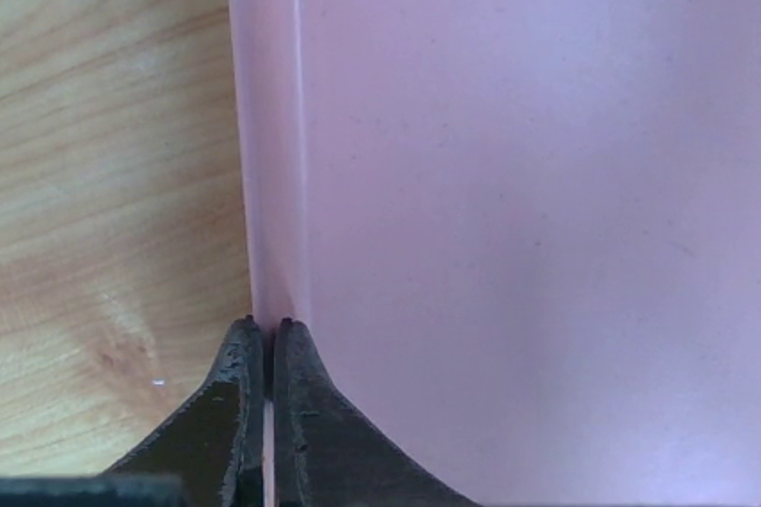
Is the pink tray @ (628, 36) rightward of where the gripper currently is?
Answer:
yes
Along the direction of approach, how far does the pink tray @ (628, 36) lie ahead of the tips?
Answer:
0.027 m
